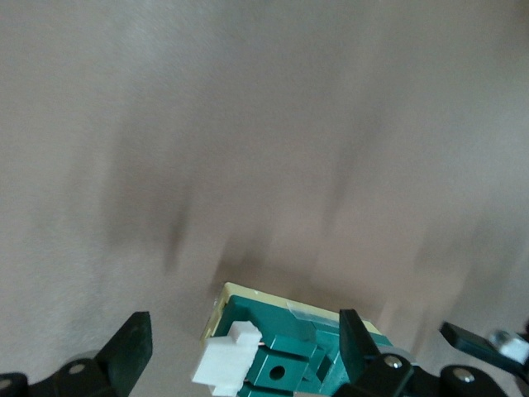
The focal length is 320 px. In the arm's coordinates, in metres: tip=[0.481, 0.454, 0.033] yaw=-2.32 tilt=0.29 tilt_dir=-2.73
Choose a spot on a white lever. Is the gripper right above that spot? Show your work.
White lever: pixel (226, 361)
Going straight down, the gripper lands at: (245, 316)
Error right in the picture: about -0.012 m
Error up in the picture: about -0.014 m
Picture right, in the arm's axes = (cos(yaw), sin(yaw)) = (cos(-2.32), sin(-2.32)) = (-0.681, -0.732)
Picture up, in the arm's axes = (-sin(yaw), cos(yaw)) = (0.732, -0.681)
Move = error right * picture right + error up * picture up = -0.012 * (-0.681, -0.732) + (-0.014) * (0.732, -0.681) = (-0.002, 0.018) m
New position = tip + move = (0.481, 0.454) + (-0.002, 0.018) = (0.479, 0.472) m
Length of the move = sqrt((-0.002)^2 + 0.018^2) = 0.018 m
Lined up (within 0.02 m)? 0.018 < 0.02, so yes
